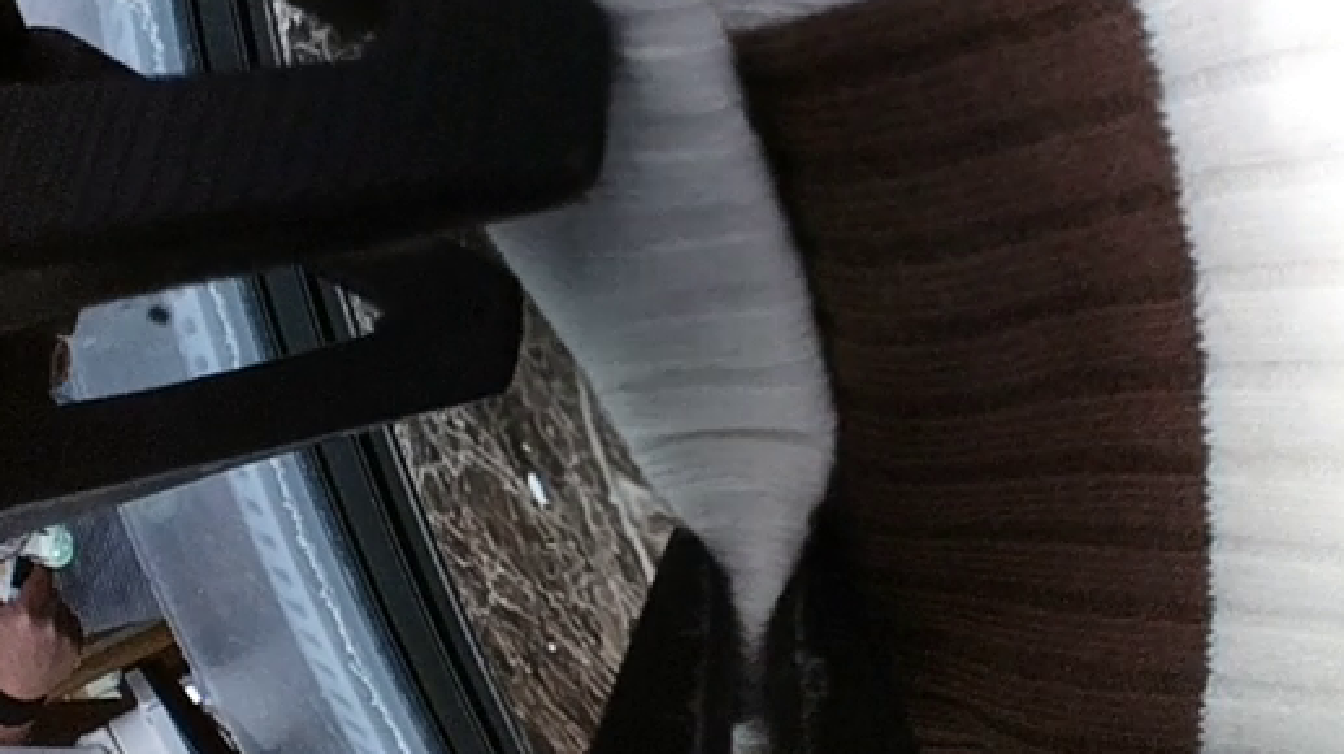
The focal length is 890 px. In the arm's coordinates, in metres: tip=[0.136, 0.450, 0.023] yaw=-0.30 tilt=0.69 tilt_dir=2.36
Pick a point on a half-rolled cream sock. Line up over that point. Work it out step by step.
Half-rolled cream sock: pixel (669, 282)
Spot straight below the gripper: (822, 520)
Offset right in the image ≈ -0.006 m
Offset up in the image ≈ 0.029 m
Image right, in the arm's axes = (cos(yaw), sin(yaw)) = (cos(-0.30), sin(-0.30)) = (0.955, -0.296)
Image up, in the arm's axes = (-sin(yaw), cos(yaw)) = (0.296, 0.955)
Move = offset right × image right + offset up × image up = -0.006 × (0.955, -0.296) + 0.029 × (0.296, 0.955) = (0.003, 0.029) m
New position = tip + move = (0.136, 0.450) + (0.003, 0.029) = (0.139, 0.479) m
Length of the move = √(0.003² + 0.029²) = 0.029 m
Lined up before the move (within 0.02 m)? 0.029 ≥ 0.02, so no
